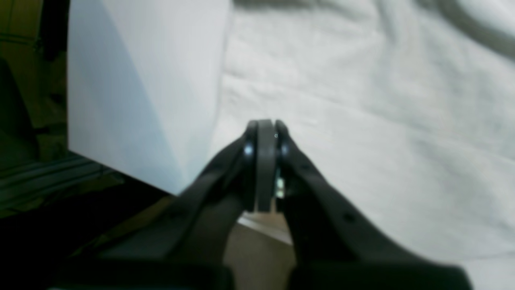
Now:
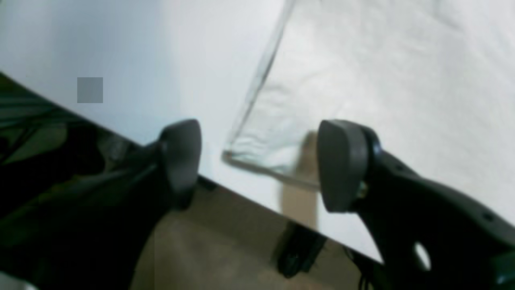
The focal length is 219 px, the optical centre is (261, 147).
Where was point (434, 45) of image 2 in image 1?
[320, 98]
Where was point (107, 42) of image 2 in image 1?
[138, 139]
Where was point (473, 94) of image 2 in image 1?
[365, 129]
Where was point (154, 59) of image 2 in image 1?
[160, 144]
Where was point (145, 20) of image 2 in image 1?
[151, 124]
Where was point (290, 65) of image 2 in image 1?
[227, 133]
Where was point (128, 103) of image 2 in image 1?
[154, 169]
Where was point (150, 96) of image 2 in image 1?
[162, 164]
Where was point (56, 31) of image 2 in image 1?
[118, 137]
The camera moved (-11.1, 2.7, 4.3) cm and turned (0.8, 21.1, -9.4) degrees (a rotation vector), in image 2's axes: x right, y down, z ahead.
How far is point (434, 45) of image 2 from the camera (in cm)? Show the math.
Match in image 1: (320, 98)
Lens distortion: small
Corrected for the turn = (320, 98) rotated by (-0.8, -21.1, 9.4) degrees = (245, 106)
Shift in x = 245 - 434 = -189 px
Pixels from centre = 245 - 261 = -16 px
Depth = (focal length × move right - pixels from centre × move ahead) / shift = (219 × (-11.1) - (-16) × 4.3) / (-189) = (-2430.9 - (-68.8)) / (-189) = -2362.1 / (-189) = 12.5 cm
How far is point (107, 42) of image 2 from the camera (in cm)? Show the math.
Match in image 1: (138, 139)
Lens distortion: small
Corrected for the turn = (138, 139) rotated by (-0.8, -21.1, 9.4) degrees = (1, 104)
Shift in x = 1 - 107 = -106 px
Pixels from centre = 1 - 261 = -260 px
Depth = (focal length × move right - pixels from centre × move ahead) / shift = (219 × (-11.1) - (-260) × 4.3) / (-106) = (-2430.9 - (-1118)) / (-106) = -1312.9 / (-106) = 12.4 cm
